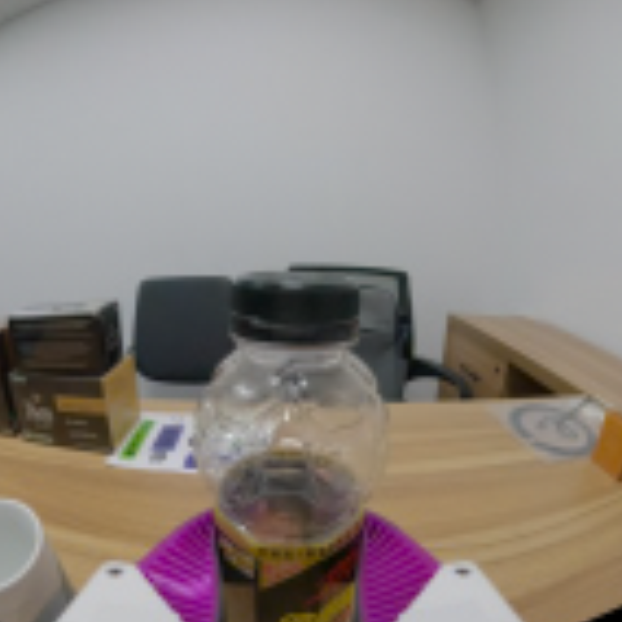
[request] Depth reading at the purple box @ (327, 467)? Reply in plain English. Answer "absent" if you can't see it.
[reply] absent
